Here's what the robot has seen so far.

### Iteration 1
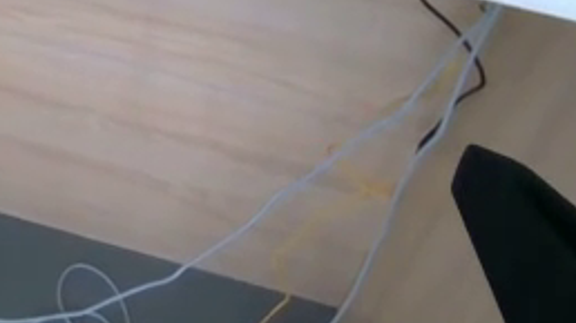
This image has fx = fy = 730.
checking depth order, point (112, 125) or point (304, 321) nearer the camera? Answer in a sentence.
That's point (112, 125).

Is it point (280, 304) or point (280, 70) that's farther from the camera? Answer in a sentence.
Point (280, 304) is the more distant one.

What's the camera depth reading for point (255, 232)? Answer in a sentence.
The camera is 118.7 cm from point (255, 232).

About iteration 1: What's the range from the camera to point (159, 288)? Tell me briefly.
Close to 121.7 cm.


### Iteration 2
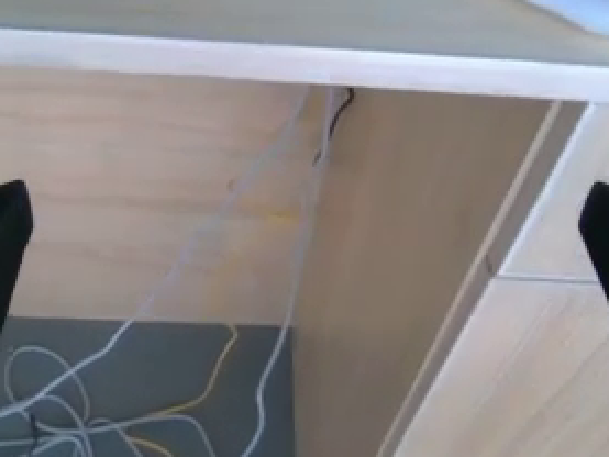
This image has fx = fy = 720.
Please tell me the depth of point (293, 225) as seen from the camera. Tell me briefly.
104.0 cm, roughly.

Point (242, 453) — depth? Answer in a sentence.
It's roughly 109.2 cm from the lens.

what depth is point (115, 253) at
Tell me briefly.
Approximately 107.3 cm.

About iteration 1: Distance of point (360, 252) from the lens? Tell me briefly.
Depth: 118.3 cm.

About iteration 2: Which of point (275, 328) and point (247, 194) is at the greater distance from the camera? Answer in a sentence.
That's point (275, 328).

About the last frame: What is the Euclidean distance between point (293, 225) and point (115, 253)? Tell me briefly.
Roughly 27.2 cm in a straight line.

